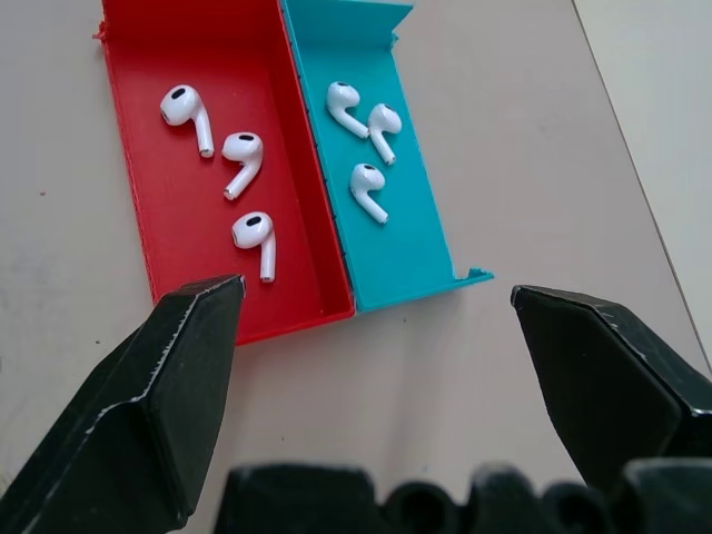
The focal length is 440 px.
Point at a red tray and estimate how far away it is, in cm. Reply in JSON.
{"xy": [220, 47], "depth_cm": 21.0}
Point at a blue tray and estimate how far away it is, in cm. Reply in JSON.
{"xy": [398, 261], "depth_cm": 22.5}
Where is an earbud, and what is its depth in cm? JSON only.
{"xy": [181, 106], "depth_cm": 18.7}
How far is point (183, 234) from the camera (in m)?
0.189
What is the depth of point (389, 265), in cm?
22.3
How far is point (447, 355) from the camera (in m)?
0.225
